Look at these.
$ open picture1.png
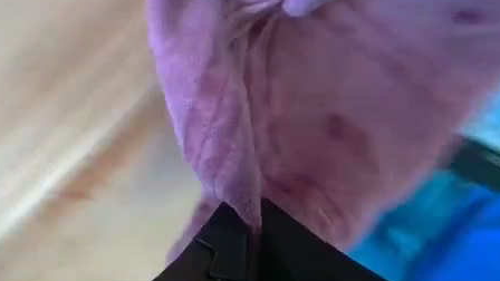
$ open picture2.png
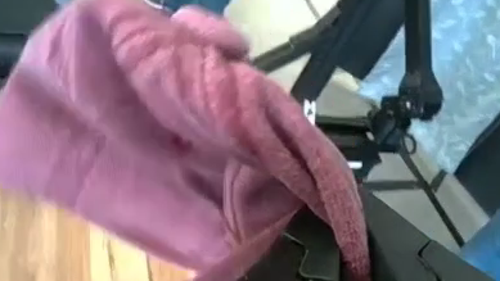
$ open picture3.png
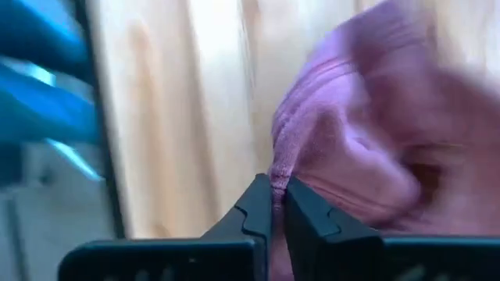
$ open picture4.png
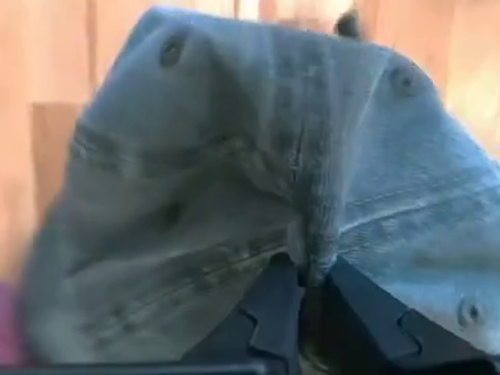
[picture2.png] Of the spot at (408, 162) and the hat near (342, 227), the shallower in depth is the hat near (342, 227).
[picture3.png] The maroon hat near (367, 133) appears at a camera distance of 14cm.
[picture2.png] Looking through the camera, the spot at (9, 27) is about 44cm away.
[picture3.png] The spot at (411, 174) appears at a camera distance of 14cm.
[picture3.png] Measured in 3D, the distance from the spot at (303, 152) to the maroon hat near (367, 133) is 4cm.
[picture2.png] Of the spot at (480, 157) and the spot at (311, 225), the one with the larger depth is the spot at (480, 157).
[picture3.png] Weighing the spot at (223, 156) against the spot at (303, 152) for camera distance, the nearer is the spot at (303, 152).
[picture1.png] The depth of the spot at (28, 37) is 10cm.
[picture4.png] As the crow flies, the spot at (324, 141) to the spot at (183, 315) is 7cm.
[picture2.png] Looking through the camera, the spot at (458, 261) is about 6cm away.
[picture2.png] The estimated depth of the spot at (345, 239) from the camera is 7cm.
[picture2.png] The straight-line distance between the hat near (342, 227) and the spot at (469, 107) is 240cm.
